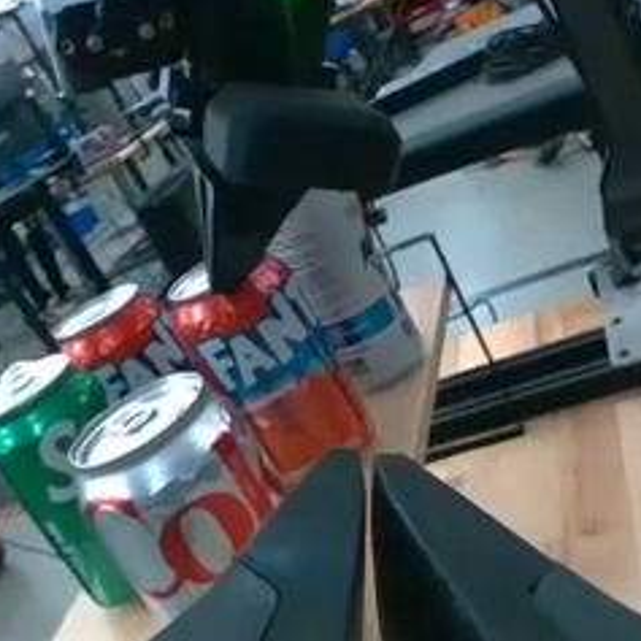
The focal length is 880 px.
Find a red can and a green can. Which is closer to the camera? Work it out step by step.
Red can: at (120, 342), depth ~ 47.0 cm
Green can: at (41, 404), depth ~ 40.5 cm
Comparison: 40.5 < 47.0
Closer: green can
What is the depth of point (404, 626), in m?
0.09
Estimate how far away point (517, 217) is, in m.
3.31
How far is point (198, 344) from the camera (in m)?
0.43
